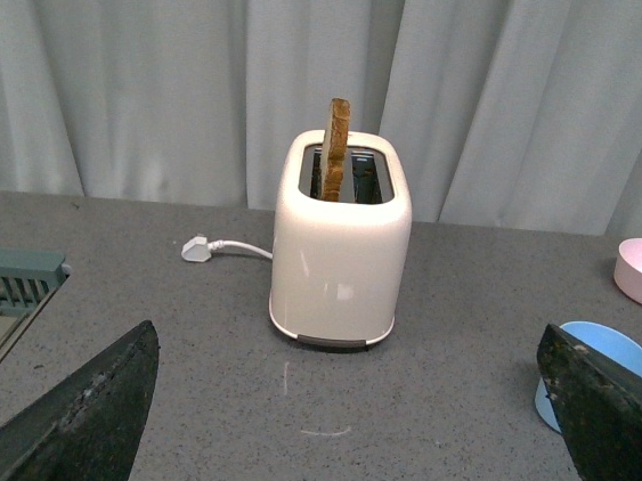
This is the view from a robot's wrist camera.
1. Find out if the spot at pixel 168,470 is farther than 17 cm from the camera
yes
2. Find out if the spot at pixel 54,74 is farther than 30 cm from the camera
yes
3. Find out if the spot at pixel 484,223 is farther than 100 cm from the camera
no
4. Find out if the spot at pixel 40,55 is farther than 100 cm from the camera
no
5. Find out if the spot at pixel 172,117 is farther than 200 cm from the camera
no
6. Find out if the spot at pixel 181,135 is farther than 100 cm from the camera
no
